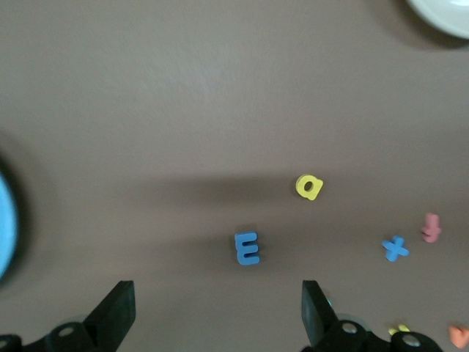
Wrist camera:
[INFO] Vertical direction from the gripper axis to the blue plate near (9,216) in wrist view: up
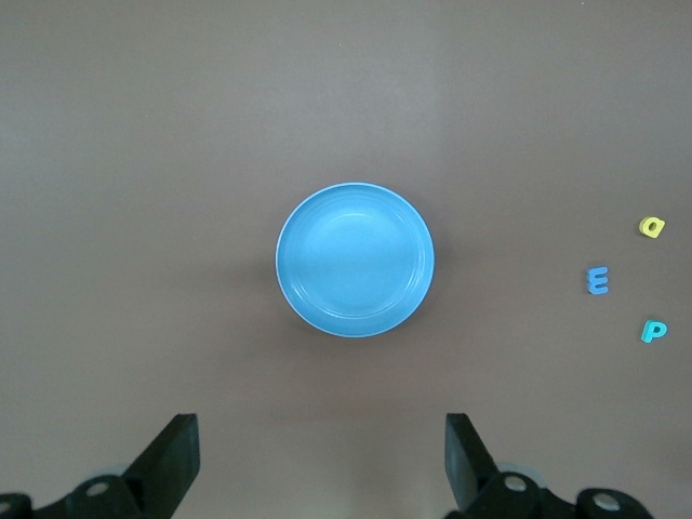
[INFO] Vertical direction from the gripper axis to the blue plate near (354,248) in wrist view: up
